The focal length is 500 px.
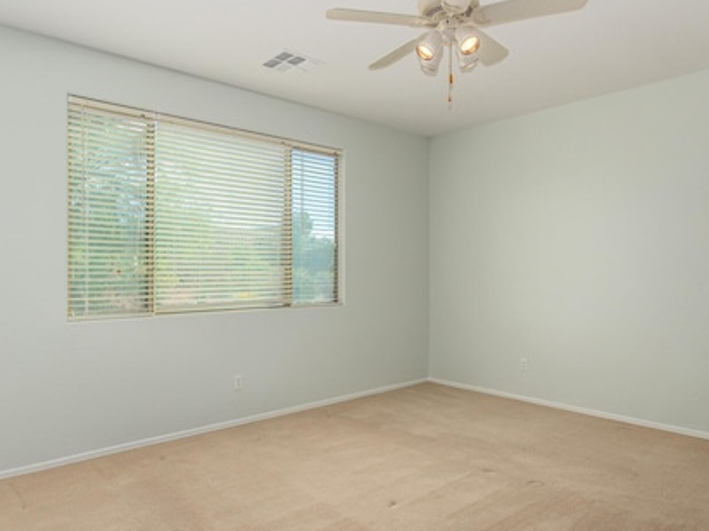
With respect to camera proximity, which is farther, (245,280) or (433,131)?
(433,131)

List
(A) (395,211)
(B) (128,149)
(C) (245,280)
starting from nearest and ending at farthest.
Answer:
(B) (128,149) → (C) (245,280) → (A) (395,211)

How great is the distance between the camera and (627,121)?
439 cm

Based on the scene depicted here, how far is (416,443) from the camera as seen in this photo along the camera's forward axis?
3689 mm

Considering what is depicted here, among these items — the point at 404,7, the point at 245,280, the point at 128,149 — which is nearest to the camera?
the point at 404,7

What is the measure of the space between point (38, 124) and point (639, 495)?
4324 millimetres

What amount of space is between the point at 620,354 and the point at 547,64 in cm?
250

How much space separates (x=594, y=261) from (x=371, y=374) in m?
2.42

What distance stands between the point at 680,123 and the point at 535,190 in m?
1.27

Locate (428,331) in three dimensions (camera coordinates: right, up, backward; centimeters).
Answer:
(87, -80, -587)

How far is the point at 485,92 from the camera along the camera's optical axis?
439cm

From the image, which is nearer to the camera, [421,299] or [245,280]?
[245,280]

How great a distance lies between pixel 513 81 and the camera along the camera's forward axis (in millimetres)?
4156

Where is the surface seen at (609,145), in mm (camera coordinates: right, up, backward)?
(2237, 1042, -4499)

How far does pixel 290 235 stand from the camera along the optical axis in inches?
184

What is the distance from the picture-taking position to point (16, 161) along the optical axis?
312 cm

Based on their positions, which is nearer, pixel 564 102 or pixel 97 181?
pixel 97 181

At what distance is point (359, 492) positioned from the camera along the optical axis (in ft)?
9.33

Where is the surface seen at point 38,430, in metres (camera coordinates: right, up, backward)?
(-2.06, -1.08, -3.13)

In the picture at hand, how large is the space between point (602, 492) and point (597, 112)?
3251 millimetres

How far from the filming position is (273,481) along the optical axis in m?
2.97

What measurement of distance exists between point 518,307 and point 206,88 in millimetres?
3560

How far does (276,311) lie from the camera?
4.48 metres
